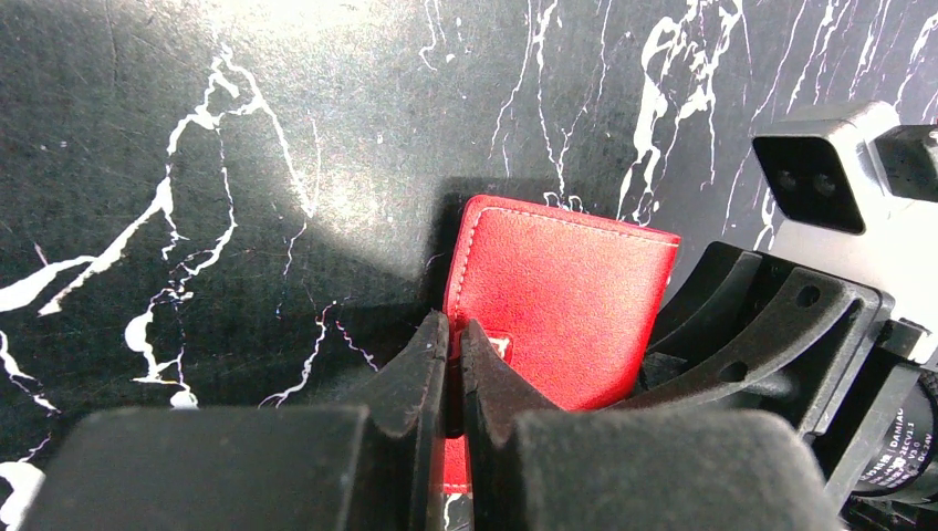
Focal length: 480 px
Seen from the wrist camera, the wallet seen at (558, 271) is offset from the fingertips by 0.033 m right.
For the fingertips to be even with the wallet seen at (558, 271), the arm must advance 0.014 m.
